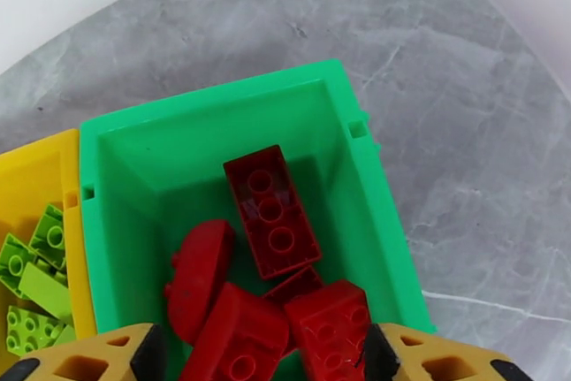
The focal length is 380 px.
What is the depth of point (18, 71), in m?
0.279
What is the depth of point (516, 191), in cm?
20.0
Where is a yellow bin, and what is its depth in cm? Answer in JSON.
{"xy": [0, 195], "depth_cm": 17.2}
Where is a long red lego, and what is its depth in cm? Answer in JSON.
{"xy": [279, 232], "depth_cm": 18.3}
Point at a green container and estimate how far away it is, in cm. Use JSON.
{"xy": [152, 158], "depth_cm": 17.8}
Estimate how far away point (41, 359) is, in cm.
6.4
